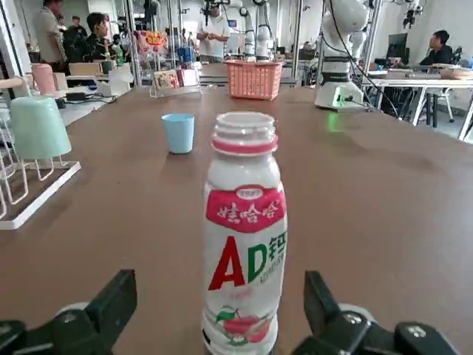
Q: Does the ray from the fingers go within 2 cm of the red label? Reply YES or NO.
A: NO.
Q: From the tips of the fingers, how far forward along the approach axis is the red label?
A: Roughly 1.7 cm.
